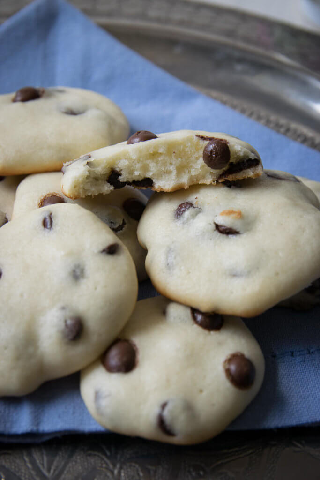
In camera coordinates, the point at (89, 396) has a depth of 7 inches.
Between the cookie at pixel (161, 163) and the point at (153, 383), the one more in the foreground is the point at (153, 383).
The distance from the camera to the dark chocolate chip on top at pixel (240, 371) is 7 inches.
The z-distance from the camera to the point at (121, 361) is 7 inches.
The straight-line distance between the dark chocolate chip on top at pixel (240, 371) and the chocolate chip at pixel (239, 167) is 2 inches.
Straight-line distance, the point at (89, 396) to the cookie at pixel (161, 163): 3 inches.
